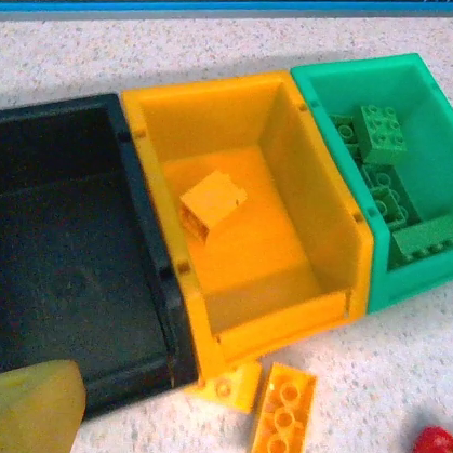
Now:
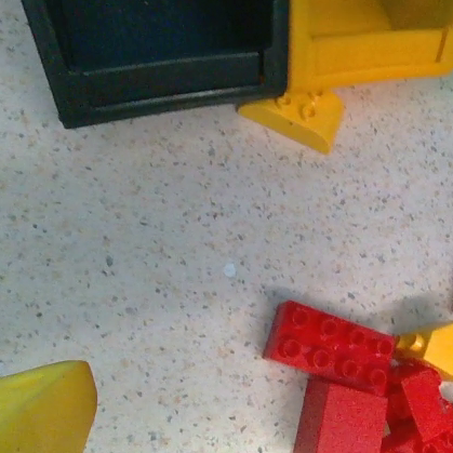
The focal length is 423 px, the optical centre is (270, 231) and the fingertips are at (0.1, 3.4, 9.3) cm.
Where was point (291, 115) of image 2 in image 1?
[208, 394]
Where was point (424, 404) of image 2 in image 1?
out of view
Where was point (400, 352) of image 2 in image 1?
out of view
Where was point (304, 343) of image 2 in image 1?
out of view
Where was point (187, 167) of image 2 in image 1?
out of view
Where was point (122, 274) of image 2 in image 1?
out of view
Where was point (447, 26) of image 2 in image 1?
[349, 287]
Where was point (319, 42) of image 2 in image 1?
[223, 336]
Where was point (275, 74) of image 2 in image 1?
[184, 374]
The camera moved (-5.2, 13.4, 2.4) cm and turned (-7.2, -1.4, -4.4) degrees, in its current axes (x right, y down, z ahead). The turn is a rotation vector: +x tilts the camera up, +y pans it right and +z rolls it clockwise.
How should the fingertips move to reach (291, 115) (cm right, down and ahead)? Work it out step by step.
Same point in image 1: (208, 394)
Lens distortion: small
With the camera's turn undone = (208, 394) rotated by (7.2, 1.4, 4.4) degrees = (211, 331)
Disparity in y = 331 - 115 = 216 px
Pixels from centre = 331 - 231 = 100 px
Depth = (focal length * move down - pixels from centre * move ahead) / disparity = (423 * 13.4 - 100 * 2.4) / 216 = (5668.2 - 240) / 216 = 5428.2 / 216 = 25.1 cm
Right of the camera = (x - centre x) * depth / focal length = (291 - 270) * 25.1 / 423 = 1.2 cm
Down from the camera = (y - centre y) * depth / focal length = (115 - 231) * 25.1 / 423 = -6.9 cm
From the fingertips = (right, down, depth) - fingertips = (1.2, -6.9, 25.1) - (0.1, 3.4, 9.3) = (1.1, -10.3, 15.8) cm
Is that point where the fingertips would close? no
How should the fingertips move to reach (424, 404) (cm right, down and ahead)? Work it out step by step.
Same point in image 1: out of view, so can't triangulate
Depth ~ 20.9 cm
Right of the camera ~ 7.7 cm
Down from the camera ~ 8.7 cm
From the fingertips = (right, down, depth) - fingertips = (7.7, 8.7, 20.9) - (0.1, 3.4, 9.3) = (7.6, 5.3, 11.6) cm
Is that point where the fingertips would close? no
